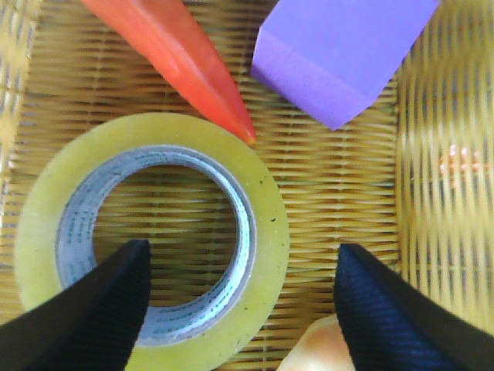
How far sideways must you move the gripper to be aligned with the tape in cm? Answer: left by 2.4cm
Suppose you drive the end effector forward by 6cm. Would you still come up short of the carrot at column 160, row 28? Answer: yes
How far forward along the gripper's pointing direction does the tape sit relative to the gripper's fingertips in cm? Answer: 2.7cm
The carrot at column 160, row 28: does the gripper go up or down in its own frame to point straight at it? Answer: up
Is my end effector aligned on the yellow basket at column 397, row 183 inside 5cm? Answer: no
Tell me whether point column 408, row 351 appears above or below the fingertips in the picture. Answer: below
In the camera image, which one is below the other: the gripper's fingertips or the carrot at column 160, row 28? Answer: the gripper's fingertips
